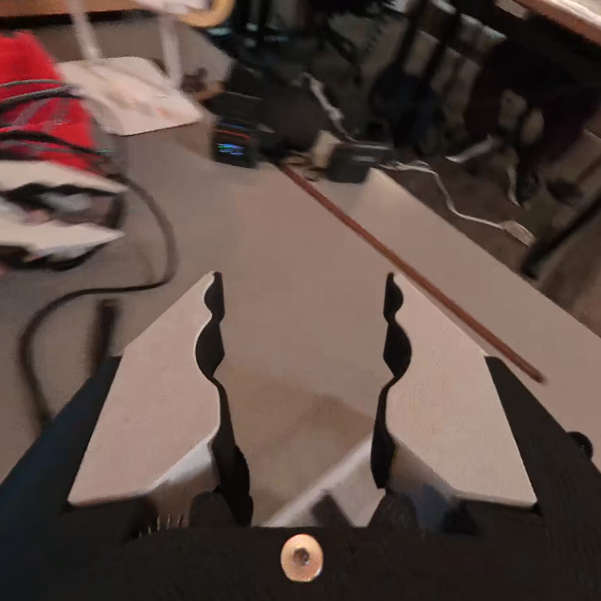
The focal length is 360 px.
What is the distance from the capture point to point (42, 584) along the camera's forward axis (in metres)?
0.05

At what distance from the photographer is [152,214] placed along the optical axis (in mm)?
511

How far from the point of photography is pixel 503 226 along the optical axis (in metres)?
1.95

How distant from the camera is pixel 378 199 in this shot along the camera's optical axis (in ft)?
2.14

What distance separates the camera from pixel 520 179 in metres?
2.10

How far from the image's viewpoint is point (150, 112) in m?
0.63

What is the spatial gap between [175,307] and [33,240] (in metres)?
0.26

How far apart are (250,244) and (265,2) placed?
2.46m

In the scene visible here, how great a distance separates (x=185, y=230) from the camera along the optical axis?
0.51 metres

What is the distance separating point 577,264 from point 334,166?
1.92 metres

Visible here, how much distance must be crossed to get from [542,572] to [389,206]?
2.112ft

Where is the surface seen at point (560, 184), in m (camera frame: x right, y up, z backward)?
(1.676, 0.750, -2.328)

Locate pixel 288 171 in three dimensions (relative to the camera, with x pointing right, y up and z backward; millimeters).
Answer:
(-20, 227, -639)

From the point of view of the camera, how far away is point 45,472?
0.07m

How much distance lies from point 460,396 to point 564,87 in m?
1.72

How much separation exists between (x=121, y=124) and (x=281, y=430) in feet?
1.80

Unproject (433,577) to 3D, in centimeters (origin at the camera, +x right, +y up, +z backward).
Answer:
(1.8, -3.7, -4.7)

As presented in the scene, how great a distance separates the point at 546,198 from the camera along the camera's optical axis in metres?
2.26
